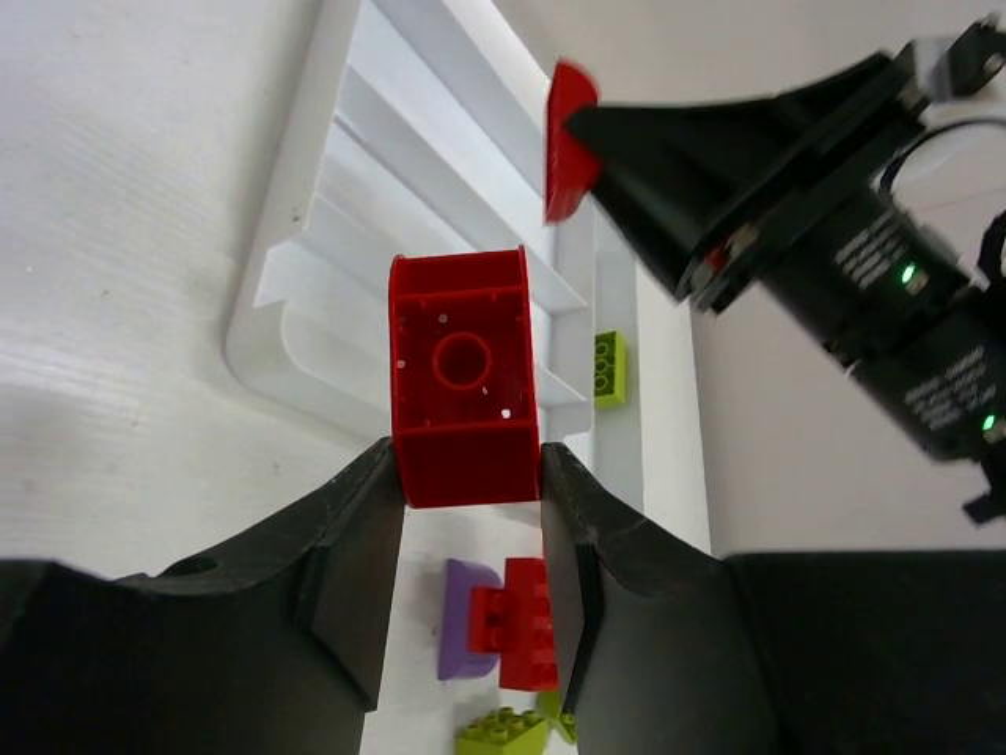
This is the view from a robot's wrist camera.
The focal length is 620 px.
Would a camera move just long enough to touch the red lego at (459, 307) be too short to touch the yellow-green lego at (505, 732)? -> Yes
Suppose someone insists the red lego at (459, 307) is not farther from the camera than the yellow-green lego at (505, 732). Are they right or wrong? -> Right
With y measured upward from the image's bottom edge, is the y of the red lego at (459, 307) less than the y of the yellow-green lego at (505, 732)? -> No
If a scanner read this picture from top to bottom, which of the red lego at (459, 307) or the yellow-green lego at (505, 732) would get scanned last? -> The yellow-green lego
